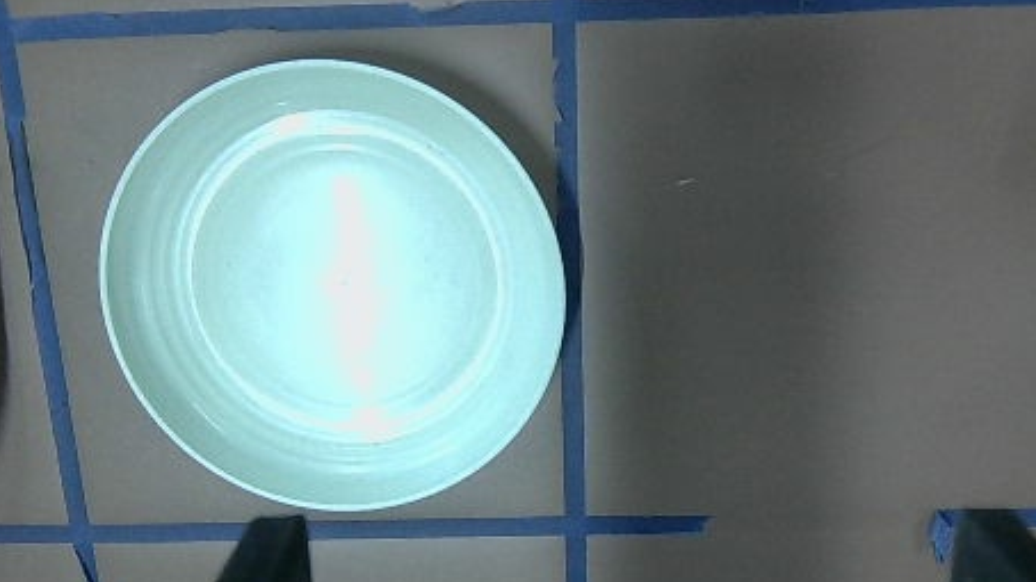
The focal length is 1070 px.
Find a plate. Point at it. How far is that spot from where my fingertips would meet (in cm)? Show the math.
Where the fingertips would meet: pixel (629, 540), depth ≈ 15.9 cm
Plate: pixel (334, 275), depth ≈ 47.1 cm
Ahead = object depth − fingertip depth = 47.1 − 15.9 = 31.2 cm
Right of the fingertips ≈ -10.8 cm
Down from the fingertips ≈ -4.1 cm
Distance = √(ahead² + right² + down²) = √(31.2² + (-10.8)² + (-4.1)²) = 33.3 cm
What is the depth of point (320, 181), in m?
0.46
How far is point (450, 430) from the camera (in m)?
0.48
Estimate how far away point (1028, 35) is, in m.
0.44
